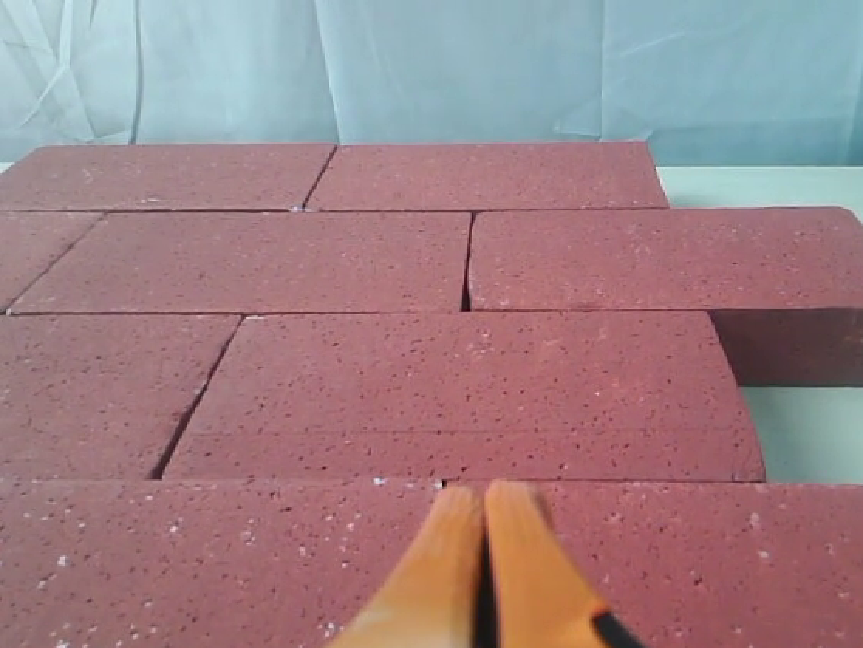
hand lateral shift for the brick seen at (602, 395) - 5 centimeters right.
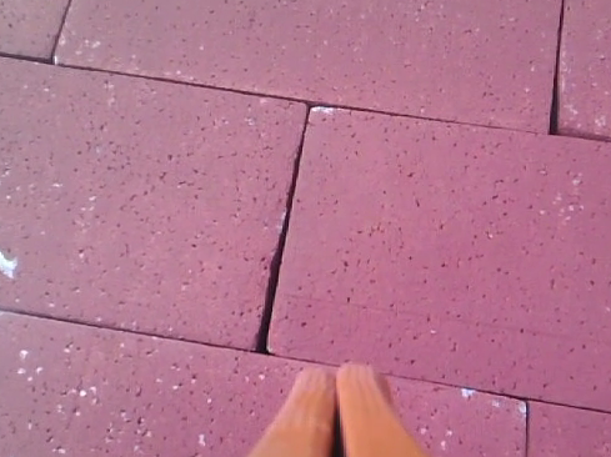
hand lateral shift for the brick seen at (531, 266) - 9 centimeters right.
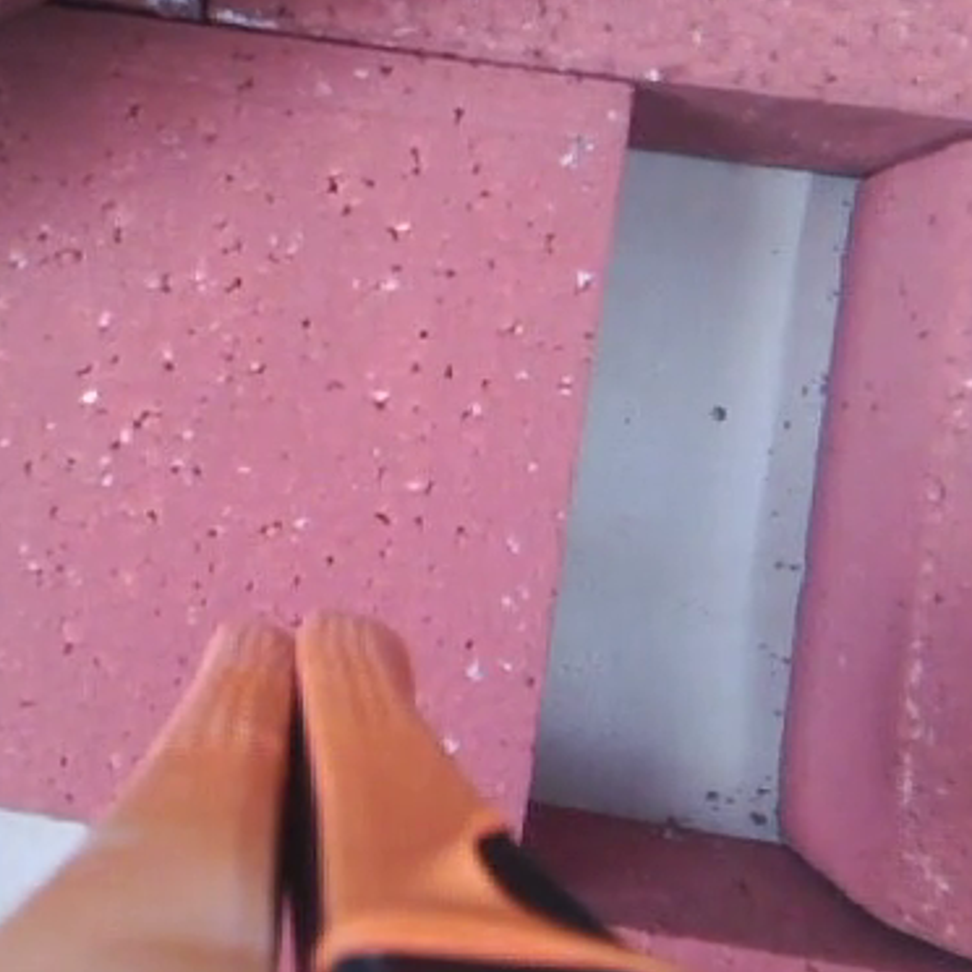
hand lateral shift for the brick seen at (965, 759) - 9 centimeters right.
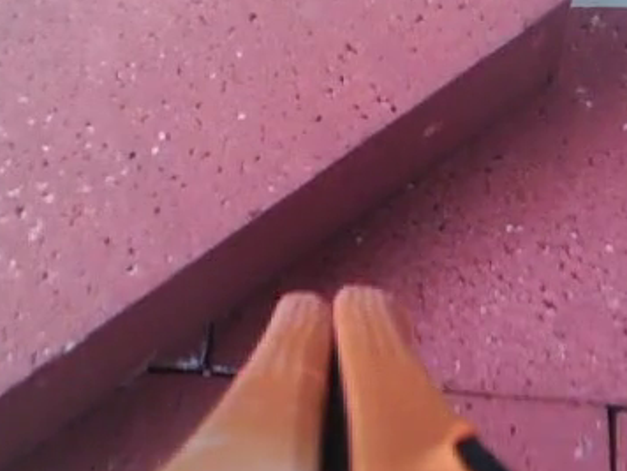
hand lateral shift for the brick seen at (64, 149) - 7 centimeters left.
